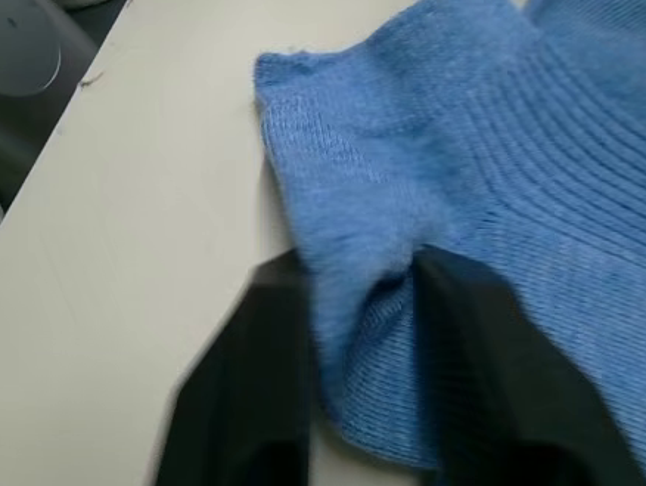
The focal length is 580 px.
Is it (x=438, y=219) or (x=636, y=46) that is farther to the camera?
(x=636, y=46)

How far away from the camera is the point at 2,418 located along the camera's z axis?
0.294ft

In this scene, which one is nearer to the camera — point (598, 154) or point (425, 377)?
point (425, 377)

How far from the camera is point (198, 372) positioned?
71 mm

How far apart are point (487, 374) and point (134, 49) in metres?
0.097

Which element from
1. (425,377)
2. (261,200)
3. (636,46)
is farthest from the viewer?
(636,46)

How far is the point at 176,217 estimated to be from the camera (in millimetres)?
106

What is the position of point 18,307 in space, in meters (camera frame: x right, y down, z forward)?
(-0.051, 0.011, 0.096)

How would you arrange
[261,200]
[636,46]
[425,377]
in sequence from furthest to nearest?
[636,46] → [261,200] → [425,377]

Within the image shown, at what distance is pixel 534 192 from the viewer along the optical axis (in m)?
0.107

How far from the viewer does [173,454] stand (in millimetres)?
63

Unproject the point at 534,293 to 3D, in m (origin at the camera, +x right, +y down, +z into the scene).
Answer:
(0.035, 0.008, 0.098)

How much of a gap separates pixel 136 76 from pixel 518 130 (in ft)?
0.255

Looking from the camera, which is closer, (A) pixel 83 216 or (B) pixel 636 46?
(A) pixel 83 216

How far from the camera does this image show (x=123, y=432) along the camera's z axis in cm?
9.1

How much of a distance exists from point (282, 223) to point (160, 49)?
4.9 centimetres

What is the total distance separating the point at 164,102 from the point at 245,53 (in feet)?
0.069

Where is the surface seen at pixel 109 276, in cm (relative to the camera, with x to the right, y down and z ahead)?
(-3.7, 0.6, 10.1)

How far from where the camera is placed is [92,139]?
0.361 ft

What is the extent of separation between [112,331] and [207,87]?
5.2 cm

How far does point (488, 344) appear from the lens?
0.070 meters

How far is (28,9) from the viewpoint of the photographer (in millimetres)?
259

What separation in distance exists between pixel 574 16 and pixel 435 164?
60 millimetres
